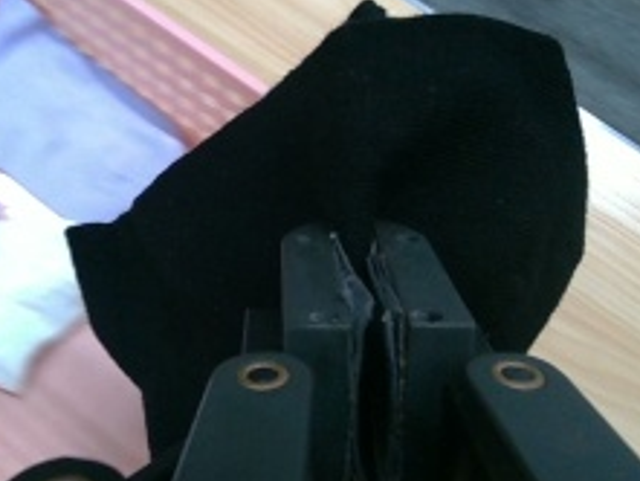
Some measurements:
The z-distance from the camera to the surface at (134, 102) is 34.8 centimeters.
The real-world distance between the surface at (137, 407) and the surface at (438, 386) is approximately 24.7 centimeters.
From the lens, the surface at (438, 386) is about 7.8 centimeters away.
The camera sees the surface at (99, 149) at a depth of 34.0 centimeters.
